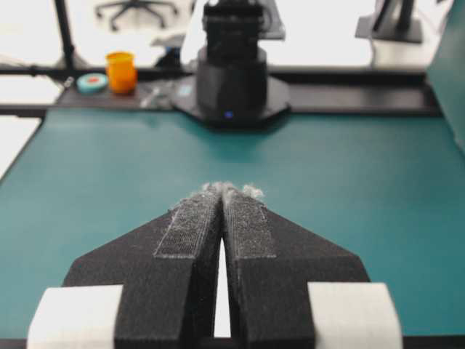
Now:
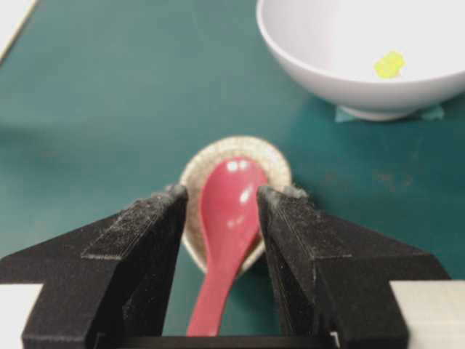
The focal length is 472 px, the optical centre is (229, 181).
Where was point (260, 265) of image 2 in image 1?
out of view
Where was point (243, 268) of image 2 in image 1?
out of view
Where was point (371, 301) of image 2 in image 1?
on the gripper
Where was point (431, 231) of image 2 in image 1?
out of view
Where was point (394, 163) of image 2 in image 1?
out of view
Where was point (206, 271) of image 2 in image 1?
out of view
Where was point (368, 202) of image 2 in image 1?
out of view
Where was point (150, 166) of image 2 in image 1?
out of view
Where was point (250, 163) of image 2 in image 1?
out of view
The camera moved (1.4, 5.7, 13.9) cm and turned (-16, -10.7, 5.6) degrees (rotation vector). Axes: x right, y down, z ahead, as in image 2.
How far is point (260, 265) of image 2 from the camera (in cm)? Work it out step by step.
In image 1: out of view, so can't triangulate
Estimated depth: about 25.8 cm
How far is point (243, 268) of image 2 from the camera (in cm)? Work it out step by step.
In image 1: out of view, so can't triangulate
Estimated depth: about 23.3 cm
